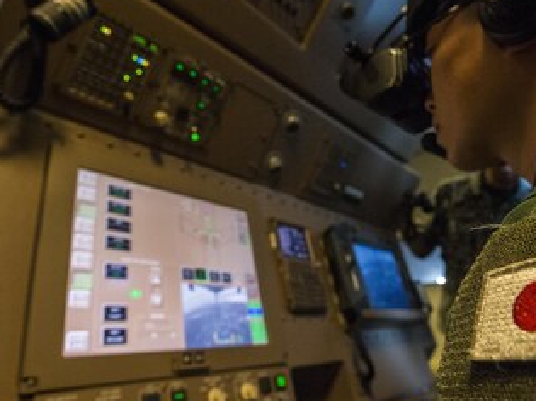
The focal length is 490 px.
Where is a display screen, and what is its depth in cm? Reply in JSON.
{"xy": [157, 272], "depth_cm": 63.4}
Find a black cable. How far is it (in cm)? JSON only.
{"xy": [36, 45], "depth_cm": 57.6}
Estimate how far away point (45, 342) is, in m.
0.50
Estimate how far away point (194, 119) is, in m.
0.79
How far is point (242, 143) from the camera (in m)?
0.88
